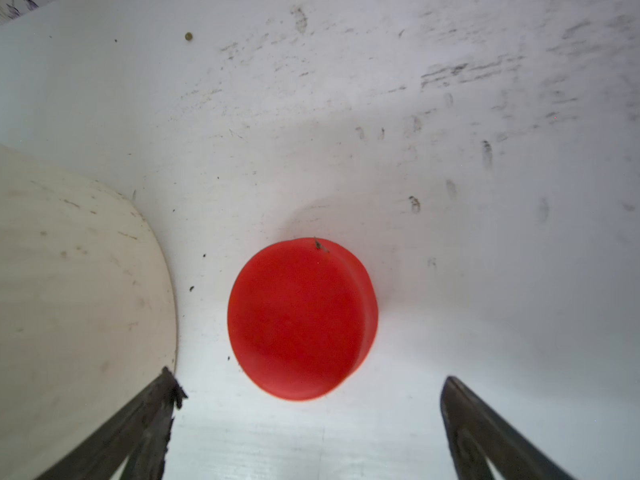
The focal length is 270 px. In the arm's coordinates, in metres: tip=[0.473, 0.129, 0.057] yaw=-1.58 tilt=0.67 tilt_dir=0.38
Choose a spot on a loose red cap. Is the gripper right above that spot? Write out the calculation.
Loose red cap: pixel (301, 317)
Going straight down, the gripper lands at: (319, 376)
Error right in the image ≈ -0.007 m
Error up in the image ≈ 0.022 m
Image right, in the arm's axes = (cos(yaw), sin(yaw)) = (cos(-1.58), sin(-1.58)) = (-0.009, -1.000)
Image up, in the arm's axes = (-sin(yaw), cos(yaw)) = (1.000, -0.009)
Move = error right × image right + error up × image up = -0.007 × (-0.009, -1.000) + 0.022 × (1.000, -0.009) = (0.022, 0.007) m
Goal = tip + move = (0.473, 0.129) + (0.022, 0.007) = (0.495, 0.136) m
Distance to move = √(0.022² + 0.007²) = 0.023 m
Lined up (within 0.02 m)? 0.023 ≥ 0.02, so no
